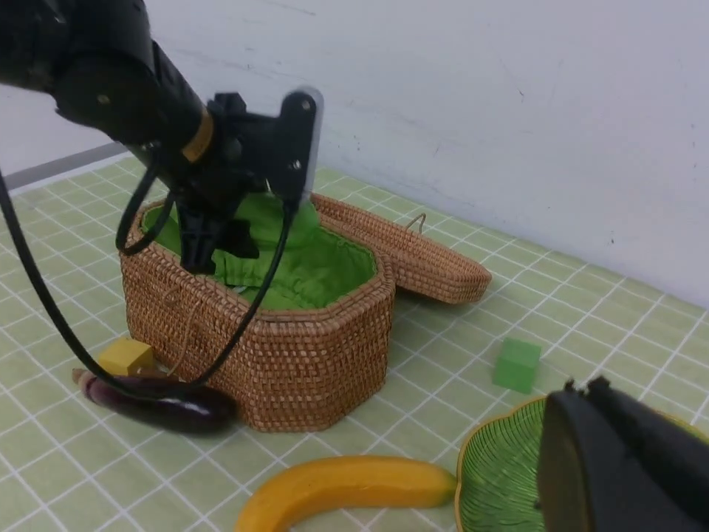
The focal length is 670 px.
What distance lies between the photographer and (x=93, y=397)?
59.0 centimetres

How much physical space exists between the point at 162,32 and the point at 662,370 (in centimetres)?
102.7

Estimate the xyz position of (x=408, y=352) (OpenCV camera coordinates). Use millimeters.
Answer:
(56, 90, 692)

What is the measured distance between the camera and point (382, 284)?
1.918ft

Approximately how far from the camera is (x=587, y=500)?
0.083 metres

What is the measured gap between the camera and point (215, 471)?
546 mm

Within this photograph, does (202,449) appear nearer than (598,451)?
No

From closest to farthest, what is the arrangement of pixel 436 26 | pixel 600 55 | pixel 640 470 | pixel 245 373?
pixel 640 470 → pixel 245 373 → pixel 600 55 → pixel 436 26

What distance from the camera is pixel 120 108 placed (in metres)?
0.364

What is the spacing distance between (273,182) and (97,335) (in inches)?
13.25

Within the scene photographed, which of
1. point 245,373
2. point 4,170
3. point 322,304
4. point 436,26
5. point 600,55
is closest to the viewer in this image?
point 245,373

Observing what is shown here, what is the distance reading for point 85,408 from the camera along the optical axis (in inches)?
23.53

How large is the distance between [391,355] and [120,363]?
0.876 feet

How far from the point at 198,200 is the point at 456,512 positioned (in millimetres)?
287

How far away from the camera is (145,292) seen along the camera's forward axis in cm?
60.6

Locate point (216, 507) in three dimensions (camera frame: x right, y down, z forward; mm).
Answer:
(-107, 188, 515)

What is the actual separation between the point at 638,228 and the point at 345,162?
458 millimetres

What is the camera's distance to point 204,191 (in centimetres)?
45.6

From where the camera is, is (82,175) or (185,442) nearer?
(185,442)

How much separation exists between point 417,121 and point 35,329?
57.5 centimetres

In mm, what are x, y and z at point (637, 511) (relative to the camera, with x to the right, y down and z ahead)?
(34, 29, 81)

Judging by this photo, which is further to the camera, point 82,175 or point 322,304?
point 82,175

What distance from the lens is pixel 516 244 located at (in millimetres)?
905
